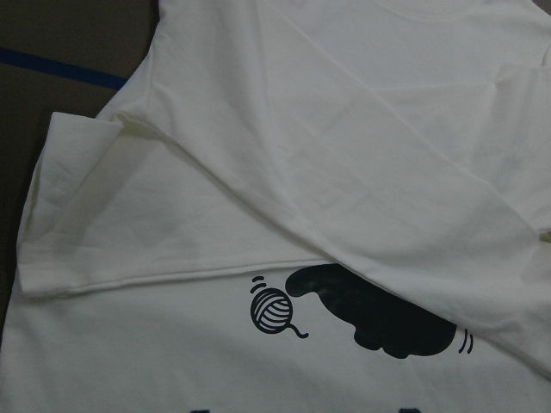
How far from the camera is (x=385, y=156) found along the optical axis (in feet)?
0.89

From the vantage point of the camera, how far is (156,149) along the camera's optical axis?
0.22 metres

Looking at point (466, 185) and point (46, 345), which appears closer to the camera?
point (46, 345)

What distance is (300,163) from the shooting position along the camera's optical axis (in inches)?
9.70

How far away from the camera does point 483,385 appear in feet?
0.86

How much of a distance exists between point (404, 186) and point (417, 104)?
6.5 centimetres

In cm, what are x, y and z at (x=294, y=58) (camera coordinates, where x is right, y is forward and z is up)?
(1.2, 26.1, 9.9)

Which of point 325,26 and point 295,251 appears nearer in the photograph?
point 295,251

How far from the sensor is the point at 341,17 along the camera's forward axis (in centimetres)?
28.3

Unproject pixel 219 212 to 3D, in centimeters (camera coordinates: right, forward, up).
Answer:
(-3.1, 22.5, -0.2)

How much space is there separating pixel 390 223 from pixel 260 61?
131 mm

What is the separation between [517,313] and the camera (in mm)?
274

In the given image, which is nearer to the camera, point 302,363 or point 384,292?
point 302,363

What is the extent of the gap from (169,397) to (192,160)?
0.13 metres

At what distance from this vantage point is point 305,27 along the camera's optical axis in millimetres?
270

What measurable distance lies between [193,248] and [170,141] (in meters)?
0.06

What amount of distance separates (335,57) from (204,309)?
0.610ft

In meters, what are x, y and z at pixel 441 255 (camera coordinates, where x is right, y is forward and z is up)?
(0.111, 0.268, -0.031)

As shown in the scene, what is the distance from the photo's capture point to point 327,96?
264mm

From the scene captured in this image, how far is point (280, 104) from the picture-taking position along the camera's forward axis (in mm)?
249

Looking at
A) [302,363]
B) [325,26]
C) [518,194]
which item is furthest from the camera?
[518,194]

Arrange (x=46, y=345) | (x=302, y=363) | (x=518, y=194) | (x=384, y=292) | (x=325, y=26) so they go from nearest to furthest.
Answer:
(x=46, y=345) → (x=302, y=363) → (x=384, y=292) → (x=325, y=26) → (x=518, y=194)

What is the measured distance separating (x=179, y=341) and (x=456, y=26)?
0.31 meters
